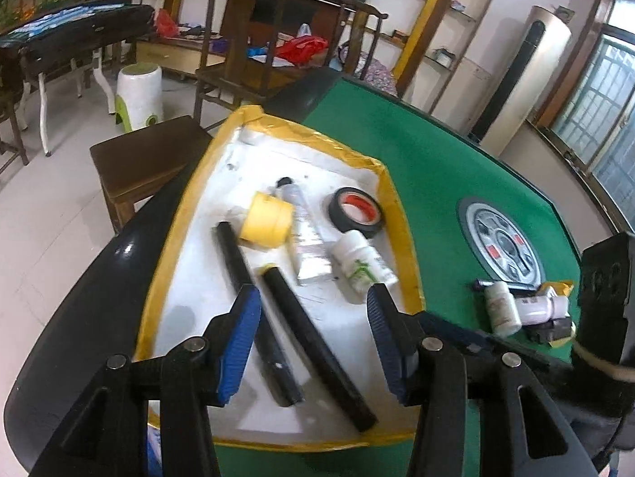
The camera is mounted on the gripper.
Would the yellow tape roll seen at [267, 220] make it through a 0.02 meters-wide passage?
No
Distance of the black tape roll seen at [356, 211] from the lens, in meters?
~0.275 meters
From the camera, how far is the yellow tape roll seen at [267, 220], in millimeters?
~194 millimeters
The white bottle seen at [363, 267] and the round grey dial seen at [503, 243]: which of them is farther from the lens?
The round grey dial
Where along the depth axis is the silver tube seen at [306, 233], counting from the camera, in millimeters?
~229 millimeters
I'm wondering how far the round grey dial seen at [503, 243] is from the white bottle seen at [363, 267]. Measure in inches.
~12.2 inches
